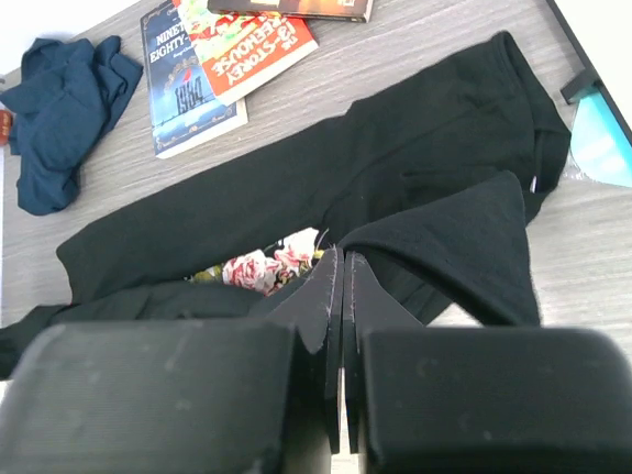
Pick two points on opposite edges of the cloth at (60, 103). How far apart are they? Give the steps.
Actual size ≈ 22.8 cm
Opposite edges: (16, 185), (92, 46)
Size in pixels = √((92 − 16)² + (185 − 46)²) = 158 px
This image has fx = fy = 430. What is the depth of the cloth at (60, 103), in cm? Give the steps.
Depth = focal length × actual size / size in pixels = 430 × 22.8 / 158 = 62.1 cm
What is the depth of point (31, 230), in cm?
69.0
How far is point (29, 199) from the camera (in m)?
0.612
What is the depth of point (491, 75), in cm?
38.4
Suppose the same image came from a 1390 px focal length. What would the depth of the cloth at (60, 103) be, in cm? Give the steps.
Depth = focal length × actual size / size in pixels = 1390 × 22.8 / 158 = 200.6 cm
